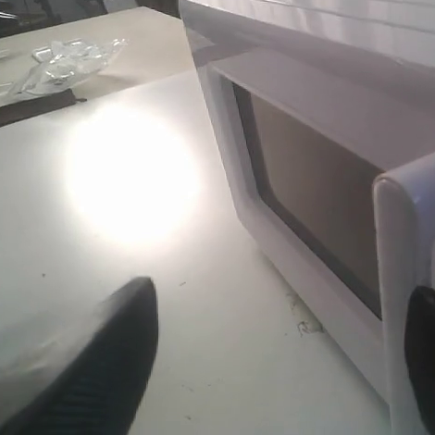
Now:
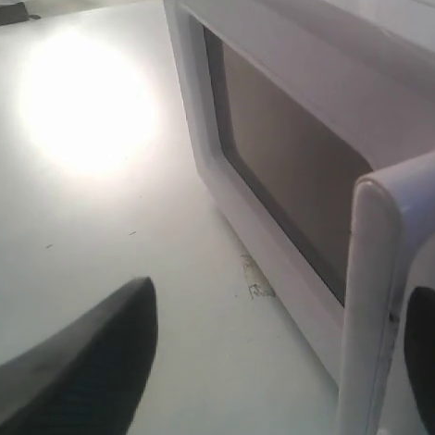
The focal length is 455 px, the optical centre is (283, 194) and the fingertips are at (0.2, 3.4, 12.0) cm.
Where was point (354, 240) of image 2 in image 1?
[379, 236]
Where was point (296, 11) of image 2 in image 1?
[311, 53]
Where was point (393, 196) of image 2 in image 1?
[406, 189]
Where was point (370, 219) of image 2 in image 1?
[390, 214]
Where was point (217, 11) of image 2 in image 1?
[243, 66]
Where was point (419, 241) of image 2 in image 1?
[434, 227]
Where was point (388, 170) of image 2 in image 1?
[399, 169]
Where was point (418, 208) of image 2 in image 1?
[429, 197]
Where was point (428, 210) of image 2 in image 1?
out of view
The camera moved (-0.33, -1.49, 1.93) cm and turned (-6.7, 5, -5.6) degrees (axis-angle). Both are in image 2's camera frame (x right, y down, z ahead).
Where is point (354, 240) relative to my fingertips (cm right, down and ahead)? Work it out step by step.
Same point in image 1: (379, 236)
Lens distortion: small
Without the rotation = (379, 236) rotated by (6.7, -5, 5.6) degrees = (336, 190)
Disparity in y = 190 - 240 = -50 px
Pixels from centre = 190 - 194 = -4 px
Depth = (focal length × move down - pixels from centre × move ahead) / disparity = (455 × (-1.49) - (-4) × 1.93) / (-50) = (-677.95 - (-7.72)) / (-50) = -670.23 / (-50) = 13.4 cm
Right of the camera = (x - centre x) × depth / focal length = (354 - 283) × 13.4 / 455 = 2.1 cm
Down from the camera = (y - centre y) × depth / focal length = (240 - 194) × 13.4 / 455 = 1.4 cm
From the fingertips = (right, down, depth) - fingertips = (2.1, 1.4, 13.4) - (0.2, 3.4, 12.0) = (1.9, -2.0, 1.4) cm
Between the fingers? no
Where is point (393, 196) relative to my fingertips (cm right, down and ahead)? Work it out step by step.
Same point in image 1: (406, 189)
Lens distortion: small
Without the rotation = (406, 189) rotated by (6.7, -5, 5.6) degrees = (367, 146)
Disparity in y = 146 - 196 = -50 px
Pixels from centre = 146 - 194 = -48 px
Depth = (focal length × move down - pixels from centre × move ahead) / disparity = (455 × (-1.49) - (-48) × 1.93) / (-50) = (-677.95 - (-92.64)) / (-50) = -585.31 / (-50) = 11.7 cm
Right of the camera = (x - centre x) × depth / focal length = (393 - 283) × 11.7 / 455 = 2.8 cm
Down from the camera = (y - centre y) × depth / focal length = (196 - 194) × 11.7 / 455 = 0.1 cm
From the fingertips = (right, down, depth) - fingertips = (2.8, 0.1, 11.7) - (0.2, 3.4, 12.0) = (2.6, -3.3, -0.3) cm
Between the fingers? no
